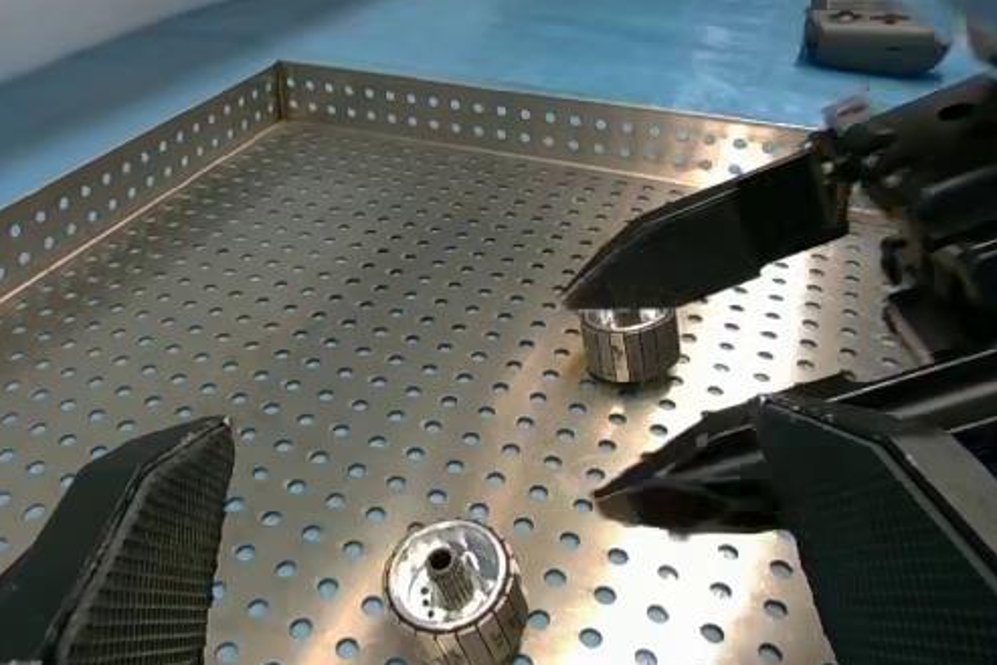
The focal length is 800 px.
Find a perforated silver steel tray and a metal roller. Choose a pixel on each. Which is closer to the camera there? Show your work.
Perforated silver steel tray: at (324, 261), depth ≈ 39.9 cm
Metal roller: at (454, 591), depth ≈ 21.2 cm
Compare the depths: 21.2 < 39.9
Answer: metal roller
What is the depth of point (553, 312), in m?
0.356
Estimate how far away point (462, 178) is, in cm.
47.4
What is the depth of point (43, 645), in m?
0.060
